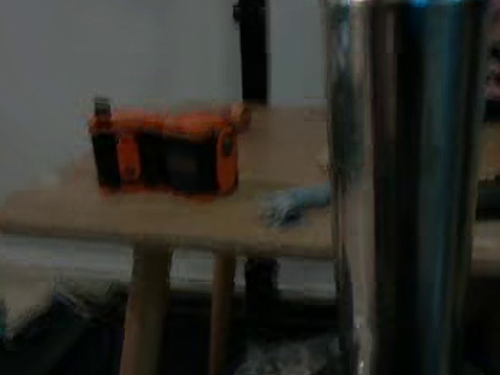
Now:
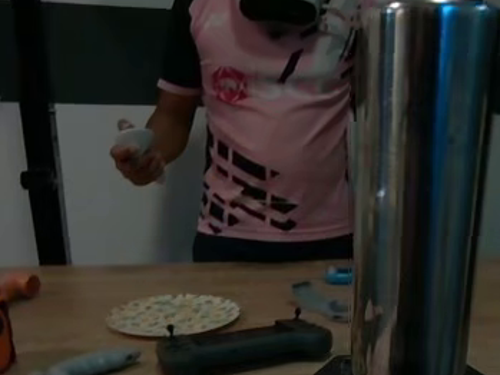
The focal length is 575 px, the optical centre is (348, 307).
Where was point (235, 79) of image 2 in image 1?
out of view
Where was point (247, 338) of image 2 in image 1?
hidden
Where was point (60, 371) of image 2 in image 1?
[285, 196]
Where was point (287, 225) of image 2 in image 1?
out of view
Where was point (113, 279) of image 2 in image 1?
[317, 121]
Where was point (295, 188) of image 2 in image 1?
out of view
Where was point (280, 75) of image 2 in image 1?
out of view
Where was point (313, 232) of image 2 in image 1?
out of view
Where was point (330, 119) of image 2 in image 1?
out of view
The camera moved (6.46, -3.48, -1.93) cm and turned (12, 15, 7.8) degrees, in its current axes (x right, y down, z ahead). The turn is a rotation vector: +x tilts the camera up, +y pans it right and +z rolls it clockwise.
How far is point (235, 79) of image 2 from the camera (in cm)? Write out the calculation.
Match in image 1: out of view, so can't triangulate
Depth: about 97.4 cm
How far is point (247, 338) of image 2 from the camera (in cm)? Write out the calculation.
Match in image 1: hidden, so can't triangulate
Depth: about 62.4 cm
